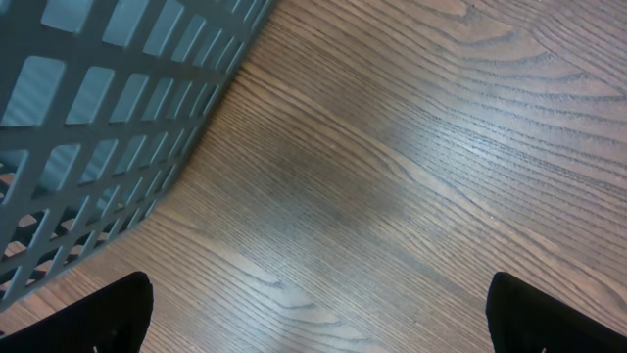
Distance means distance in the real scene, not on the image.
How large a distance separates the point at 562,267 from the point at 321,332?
0.22 meters

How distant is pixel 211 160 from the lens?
0.977 ft

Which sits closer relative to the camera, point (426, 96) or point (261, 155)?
point (426, 96)

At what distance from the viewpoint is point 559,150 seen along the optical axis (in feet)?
0.82

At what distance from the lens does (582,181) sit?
25.0cm

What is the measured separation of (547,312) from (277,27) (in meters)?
0.27

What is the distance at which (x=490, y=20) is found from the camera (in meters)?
0.24

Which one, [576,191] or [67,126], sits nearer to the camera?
[67,126]

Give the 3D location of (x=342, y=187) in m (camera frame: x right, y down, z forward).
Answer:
(0.024, 0.009, 0.282)

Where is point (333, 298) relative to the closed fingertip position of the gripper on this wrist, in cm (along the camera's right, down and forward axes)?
(1.9, 8.1, 20.6)

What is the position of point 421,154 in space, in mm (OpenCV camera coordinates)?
(90, -19, 266)

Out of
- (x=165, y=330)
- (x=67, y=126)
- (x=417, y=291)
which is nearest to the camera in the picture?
(x=67, y=126)

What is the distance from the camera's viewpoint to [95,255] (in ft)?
1.11

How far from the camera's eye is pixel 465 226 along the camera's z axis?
270mm

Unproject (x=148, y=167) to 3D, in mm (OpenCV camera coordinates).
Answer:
(-123, -8, 234)

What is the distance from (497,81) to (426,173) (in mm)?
89

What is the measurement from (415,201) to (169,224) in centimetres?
23.7

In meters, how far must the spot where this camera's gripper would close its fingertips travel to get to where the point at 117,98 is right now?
0.14

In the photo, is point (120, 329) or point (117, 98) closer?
point (120, 329)

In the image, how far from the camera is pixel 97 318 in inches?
2.87

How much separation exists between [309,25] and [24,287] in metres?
0.26

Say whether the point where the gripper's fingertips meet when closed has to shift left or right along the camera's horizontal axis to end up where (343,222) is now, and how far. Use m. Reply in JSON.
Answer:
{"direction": "right", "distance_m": 0.027}

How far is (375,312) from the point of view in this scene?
29.6 centimetres

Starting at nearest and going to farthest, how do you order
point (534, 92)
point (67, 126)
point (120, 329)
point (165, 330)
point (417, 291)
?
point (120, 329)
point (67, 126)
point (534, 92)
point (417, 291)
point (165, 330)

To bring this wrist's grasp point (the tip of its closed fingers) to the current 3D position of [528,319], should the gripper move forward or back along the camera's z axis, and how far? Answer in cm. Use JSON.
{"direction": "back", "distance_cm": 2.5}

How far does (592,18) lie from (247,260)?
34.3cm

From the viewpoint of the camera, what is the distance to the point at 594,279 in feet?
0.85
